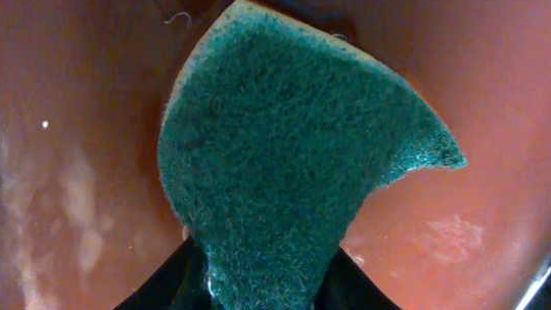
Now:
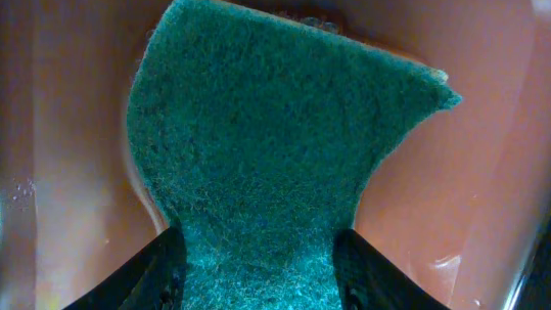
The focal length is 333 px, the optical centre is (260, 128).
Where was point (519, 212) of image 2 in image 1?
[537, 221]
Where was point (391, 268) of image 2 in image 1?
on the gripper
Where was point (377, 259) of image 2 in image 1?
on the gripper
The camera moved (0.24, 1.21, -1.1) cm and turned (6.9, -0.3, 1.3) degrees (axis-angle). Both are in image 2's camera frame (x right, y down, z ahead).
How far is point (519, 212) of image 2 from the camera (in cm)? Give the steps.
Match in image 1: (537, 221)
Lens distortion: small
Without the rotation = (537, 221) rotated by (-6.9, 0.3, -1.3) degrees = (554, 260)
Disparity in y = 260 - 212 = 48 px
Pixels from centre = 260 - 128 = 132 px
Depth = (focal length * move down - pixels from centre * move ahead) / disparity = (333 * 1.21 - 132 * (-1.1)) / 48 = (402.93 - (-145.2)) / 48 = 548.13 / 48 = 11.4 cm
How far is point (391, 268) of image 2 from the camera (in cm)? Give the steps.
Match in image 1: it moves with the camera, so can't triangulate
Depth ~ 7.5 cm
